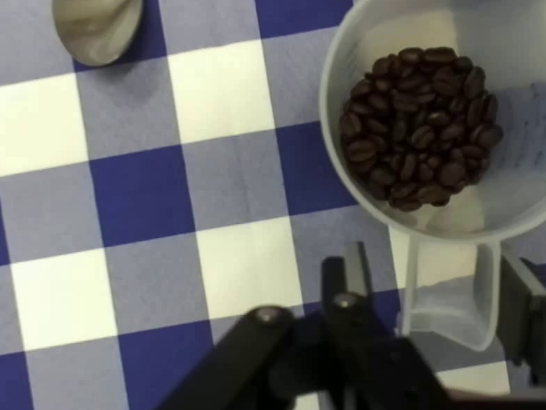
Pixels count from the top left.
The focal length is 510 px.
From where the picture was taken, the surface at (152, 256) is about 25 centimetres away.
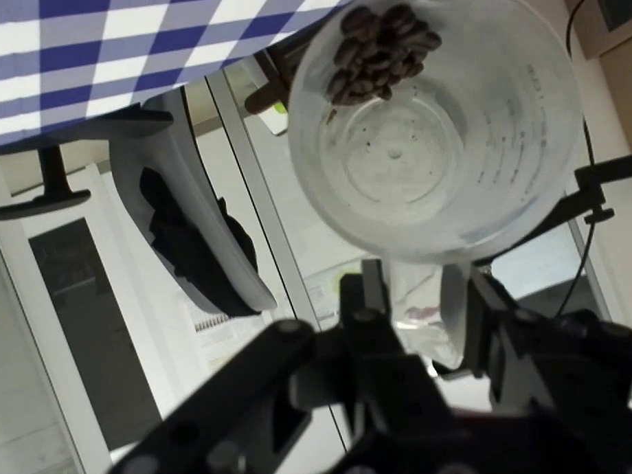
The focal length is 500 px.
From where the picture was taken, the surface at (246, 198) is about 257 centimetres away.
